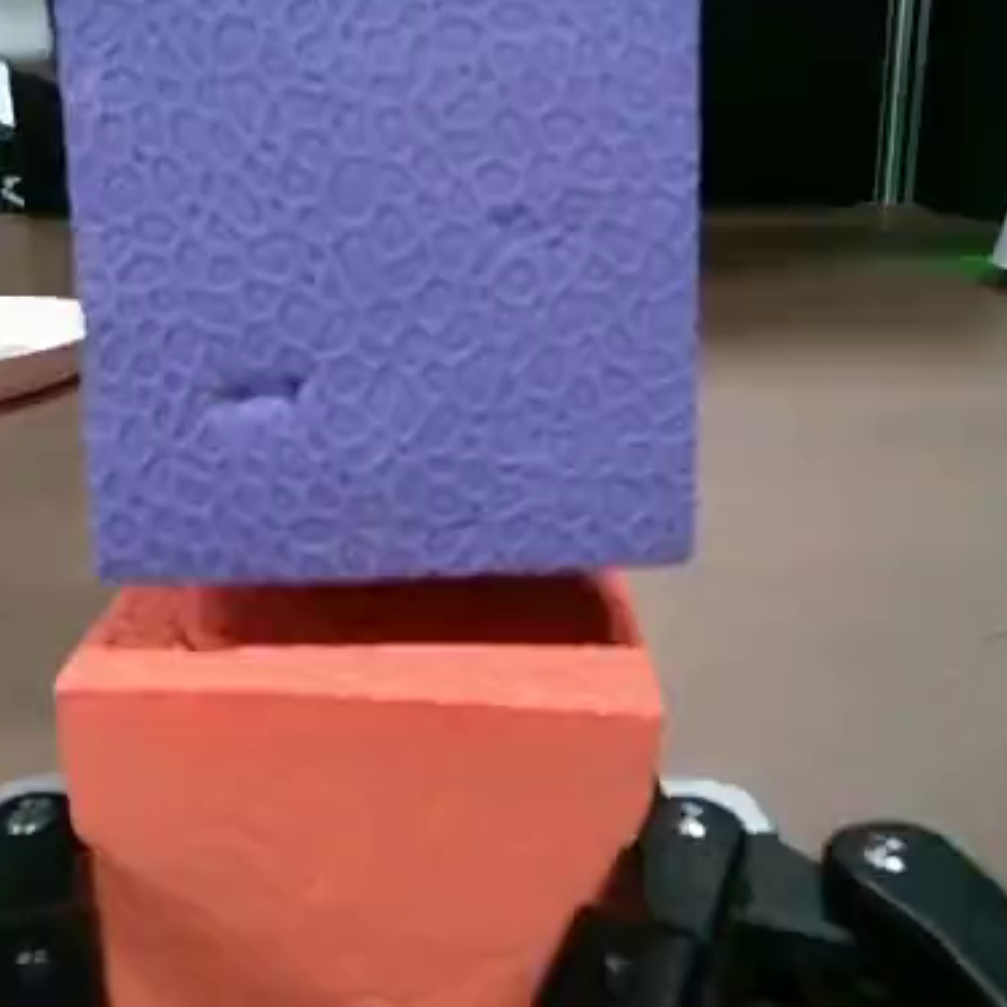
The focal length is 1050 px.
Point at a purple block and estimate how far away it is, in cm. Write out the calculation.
Location: (386, 211)
Edge pixels: (78, 267), (695, 255)
Size in pixels = √((695 − 78)² + (267 − 255)²) = 617 px
Physical size ≈ 5.4 cm
Depth = focal length × physical size ÷ size in pixels = 1050 × 5.4 ÷ 617 = 9.2 cm
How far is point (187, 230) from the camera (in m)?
0.090
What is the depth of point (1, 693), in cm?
21.8
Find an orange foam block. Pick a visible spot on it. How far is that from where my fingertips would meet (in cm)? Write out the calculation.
Where the fingertips would meet: pixel (393, 714), depth ≈ 15.6 cm
Orange foam block: pixel (356, 798), depth ≈ 10.4 cm
Ahead = object depth − fingertip depth = 10.4 − 15.6 = -5.2 cm
Right of the fingertips ≈ -0.1 cm
Down from the fingertips ≈ -0.9 cm
Distance = √(ahead² + right² + down²) = √((-5.2)² + (-0.1)² + (-0.9)²) = 5.3 cm
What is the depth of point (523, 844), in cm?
10.6
